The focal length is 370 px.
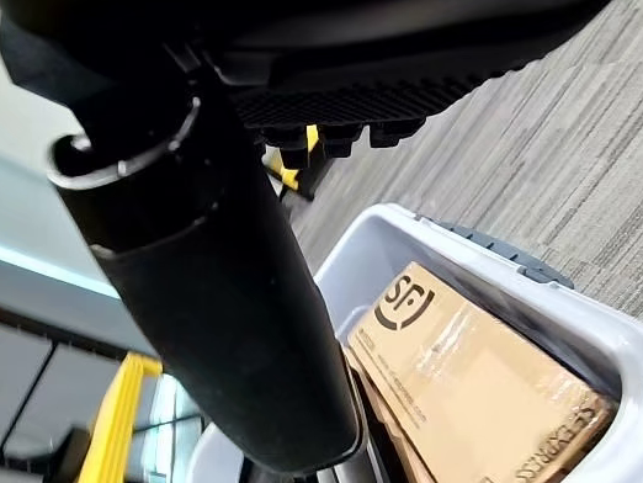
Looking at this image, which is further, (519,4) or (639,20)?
(639,20)

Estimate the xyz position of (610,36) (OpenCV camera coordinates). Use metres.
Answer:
(0.742, -0.527, 1.020)

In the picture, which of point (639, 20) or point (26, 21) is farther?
point (639, 20)

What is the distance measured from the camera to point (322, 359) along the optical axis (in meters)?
0.08

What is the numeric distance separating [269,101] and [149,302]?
4.0 centimetres

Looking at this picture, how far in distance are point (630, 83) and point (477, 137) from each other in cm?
41.8

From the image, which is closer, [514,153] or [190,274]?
[190,274]

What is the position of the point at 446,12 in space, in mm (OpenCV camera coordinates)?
(16, -29, 50)

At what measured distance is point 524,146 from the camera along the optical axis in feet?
3.52

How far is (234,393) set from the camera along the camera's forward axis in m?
0.07

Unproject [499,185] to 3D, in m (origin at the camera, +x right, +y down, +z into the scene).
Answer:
(0.490, -0.155, 1.071)

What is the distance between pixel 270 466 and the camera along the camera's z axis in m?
0.09

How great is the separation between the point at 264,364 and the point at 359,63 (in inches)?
2.15

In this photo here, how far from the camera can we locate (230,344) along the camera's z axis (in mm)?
67

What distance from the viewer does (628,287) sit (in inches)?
27.36

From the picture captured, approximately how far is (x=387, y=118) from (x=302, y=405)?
0.06 m

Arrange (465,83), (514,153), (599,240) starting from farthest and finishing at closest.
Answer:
(514,153) > (599,240) > (465,83)

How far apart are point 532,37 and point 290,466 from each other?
0.09 meters

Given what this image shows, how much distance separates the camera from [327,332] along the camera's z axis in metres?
0.08

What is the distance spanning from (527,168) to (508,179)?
53 mm

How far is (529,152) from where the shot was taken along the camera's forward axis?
1.05m

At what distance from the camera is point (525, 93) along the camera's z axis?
1.18 m

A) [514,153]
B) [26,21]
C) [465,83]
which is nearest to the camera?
[26,21]
